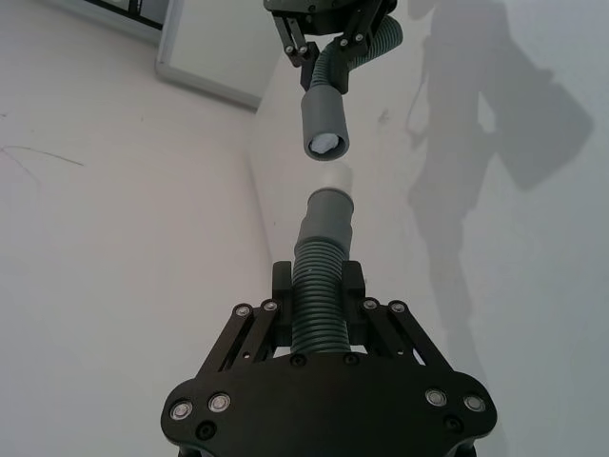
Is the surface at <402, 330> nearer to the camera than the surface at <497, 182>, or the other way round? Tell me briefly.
The surface at <402, 330>, I think.

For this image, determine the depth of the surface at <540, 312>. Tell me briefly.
It's roughly 210 mm from the lens.

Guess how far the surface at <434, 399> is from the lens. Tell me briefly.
Maybe 87 mm.

